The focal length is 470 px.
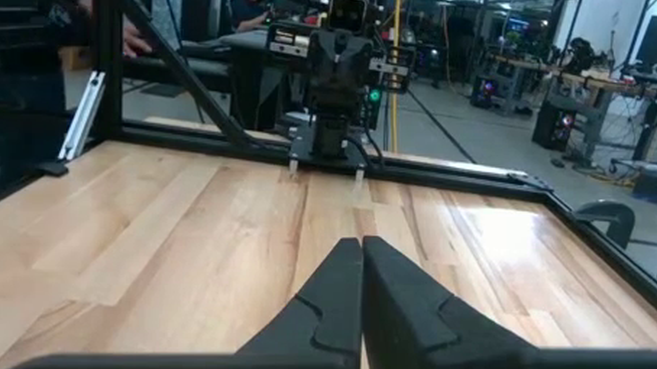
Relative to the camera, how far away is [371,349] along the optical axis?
9.2 cm

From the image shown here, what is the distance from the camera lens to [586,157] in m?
4.73

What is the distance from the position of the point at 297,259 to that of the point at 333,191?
0.701ft

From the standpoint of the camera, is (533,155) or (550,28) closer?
(533,155)

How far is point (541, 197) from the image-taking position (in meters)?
0.78

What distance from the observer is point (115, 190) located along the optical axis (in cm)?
57.6

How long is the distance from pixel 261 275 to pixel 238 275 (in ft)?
0.07

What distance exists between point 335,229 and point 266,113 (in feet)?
2.63

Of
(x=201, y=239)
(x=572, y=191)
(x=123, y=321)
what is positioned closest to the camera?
(x=123, y=321)

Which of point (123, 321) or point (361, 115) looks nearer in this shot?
point (123, 321)

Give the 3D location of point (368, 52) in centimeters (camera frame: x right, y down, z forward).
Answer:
(4.8, -15.9, 56.3)

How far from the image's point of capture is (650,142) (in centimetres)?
434.7

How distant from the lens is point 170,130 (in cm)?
78.2

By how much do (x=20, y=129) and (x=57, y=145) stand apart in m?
0.09

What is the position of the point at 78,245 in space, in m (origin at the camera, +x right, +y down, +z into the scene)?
(-0.241, 0.059, 0.445)

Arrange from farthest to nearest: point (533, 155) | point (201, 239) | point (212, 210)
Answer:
1. point (533, 155)
2. point (212, 210)
3. point (201, 239)

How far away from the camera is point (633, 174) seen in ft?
14.22

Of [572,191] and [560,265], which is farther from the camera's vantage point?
[572,191]

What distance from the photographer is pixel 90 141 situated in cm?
71.7

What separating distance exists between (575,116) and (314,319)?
5607 millimetres

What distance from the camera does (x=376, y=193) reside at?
70.7 centimetres

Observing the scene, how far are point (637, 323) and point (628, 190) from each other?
420.8cm

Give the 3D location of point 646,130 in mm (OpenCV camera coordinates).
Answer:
(2950, -498, 4376)
